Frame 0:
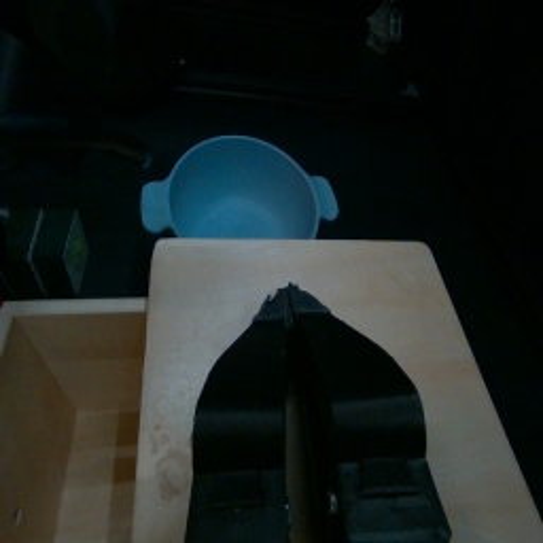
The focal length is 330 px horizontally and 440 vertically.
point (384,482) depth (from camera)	6.9 centimeters
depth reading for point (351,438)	7.1 centimeters
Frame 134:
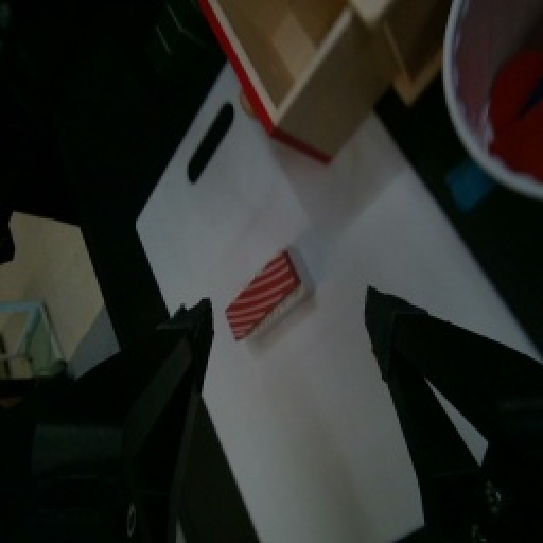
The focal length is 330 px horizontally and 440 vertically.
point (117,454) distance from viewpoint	7.0 centimeters
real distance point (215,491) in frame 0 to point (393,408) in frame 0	4.0 centimeters
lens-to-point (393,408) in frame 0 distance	7.2 centimeters
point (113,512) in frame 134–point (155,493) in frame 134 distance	3.6 centimeters
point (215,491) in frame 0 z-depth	6.9 centimeters
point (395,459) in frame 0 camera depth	7.1 centimeters
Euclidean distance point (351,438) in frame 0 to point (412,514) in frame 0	1.5 centimeters
